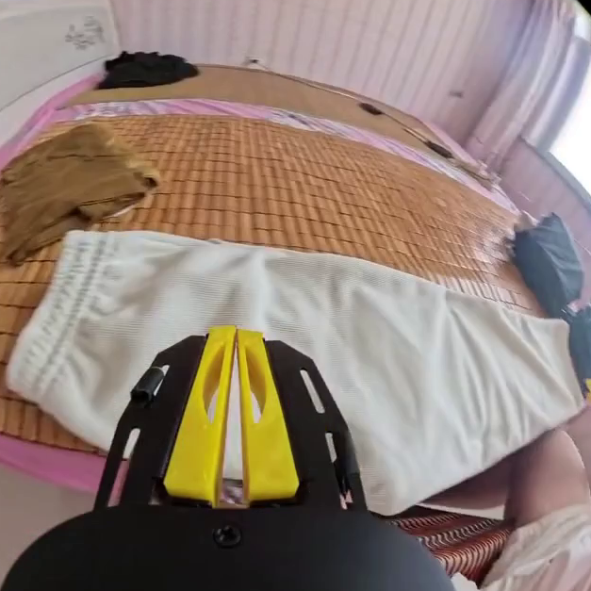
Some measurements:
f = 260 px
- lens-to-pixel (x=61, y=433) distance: 16.6 cm
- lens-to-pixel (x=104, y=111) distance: 59.8 cm
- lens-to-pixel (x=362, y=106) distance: 124.5 cm
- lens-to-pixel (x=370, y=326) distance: 30.6 cm
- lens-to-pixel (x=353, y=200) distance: 55.1 cm
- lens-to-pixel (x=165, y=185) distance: 41.4 cm
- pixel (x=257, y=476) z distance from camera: 5.7 cm
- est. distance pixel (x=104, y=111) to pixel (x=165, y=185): 58.2 cm
